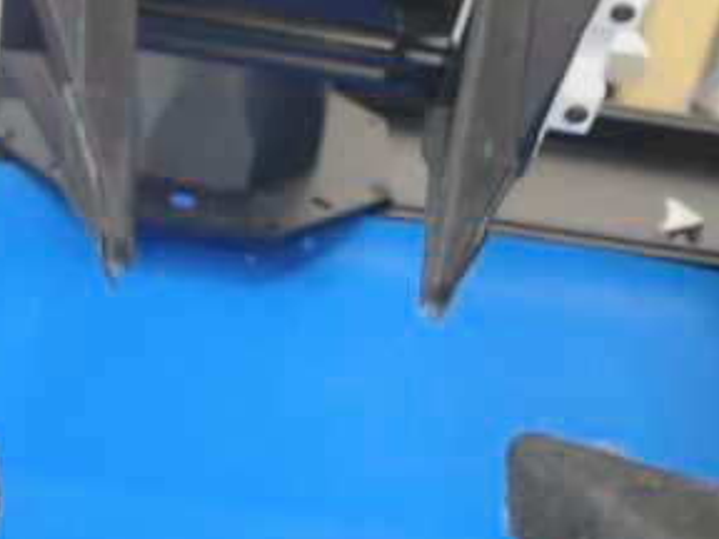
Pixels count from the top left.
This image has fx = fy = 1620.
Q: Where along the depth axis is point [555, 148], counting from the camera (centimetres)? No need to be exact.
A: 95
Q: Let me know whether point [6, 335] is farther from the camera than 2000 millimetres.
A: No.
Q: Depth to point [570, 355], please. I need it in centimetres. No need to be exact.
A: 75
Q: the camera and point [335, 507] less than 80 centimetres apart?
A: Yes.
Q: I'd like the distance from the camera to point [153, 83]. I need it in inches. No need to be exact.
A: 30
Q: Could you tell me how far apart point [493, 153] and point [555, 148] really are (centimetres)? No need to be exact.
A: 67
